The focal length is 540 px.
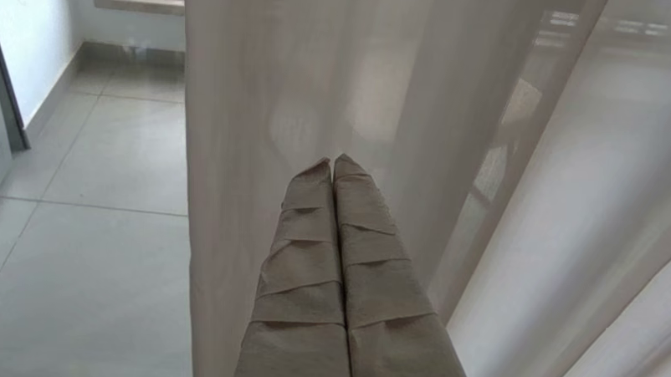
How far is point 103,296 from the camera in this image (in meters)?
1.337

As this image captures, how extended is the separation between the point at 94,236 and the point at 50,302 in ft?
0.769

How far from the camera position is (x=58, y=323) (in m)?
1.261

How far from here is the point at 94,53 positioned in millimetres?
2094

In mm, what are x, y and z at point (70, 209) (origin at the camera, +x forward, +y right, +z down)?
(1531, -777, 63)

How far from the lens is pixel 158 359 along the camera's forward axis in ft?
4.061

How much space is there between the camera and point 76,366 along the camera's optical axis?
1.190 metres

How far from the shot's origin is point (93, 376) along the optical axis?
1.180 meters

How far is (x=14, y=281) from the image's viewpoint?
52.25 inches

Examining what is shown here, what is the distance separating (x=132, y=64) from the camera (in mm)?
2089

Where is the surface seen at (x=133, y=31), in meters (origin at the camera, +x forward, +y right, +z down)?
(2.077, -0.790, -0.614)

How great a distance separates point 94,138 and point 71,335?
0.757 m

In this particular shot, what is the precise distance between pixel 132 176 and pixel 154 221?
0.669 feet

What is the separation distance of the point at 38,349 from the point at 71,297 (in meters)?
0.156

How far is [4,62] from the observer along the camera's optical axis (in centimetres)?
148.8

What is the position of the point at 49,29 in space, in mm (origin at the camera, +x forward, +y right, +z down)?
(1771, -967, -538)
